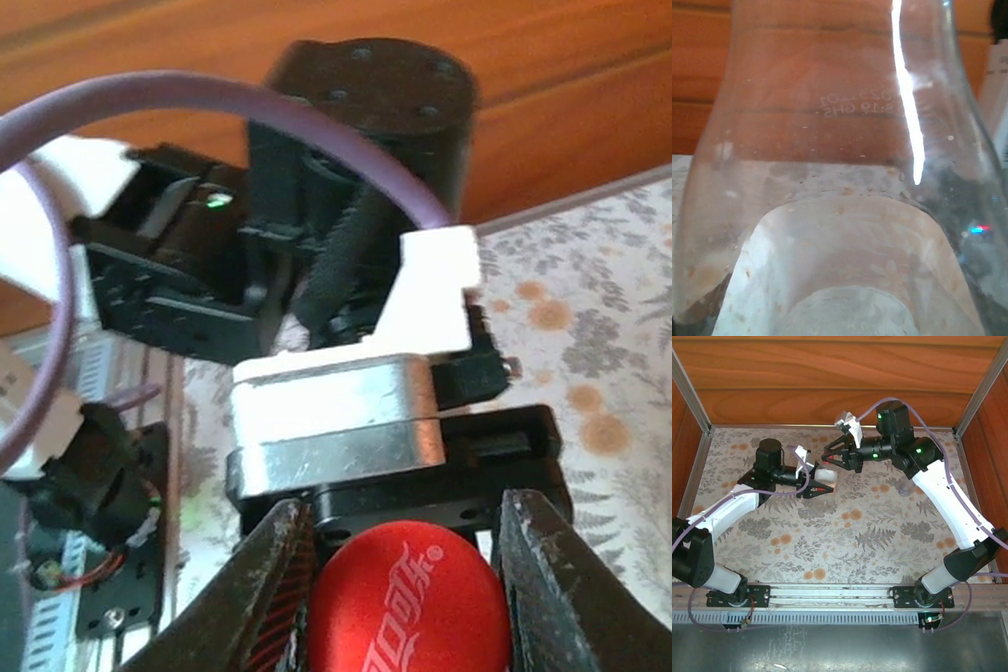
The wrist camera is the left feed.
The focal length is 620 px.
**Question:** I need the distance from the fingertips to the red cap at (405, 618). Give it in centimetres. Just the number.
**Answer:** 2.7

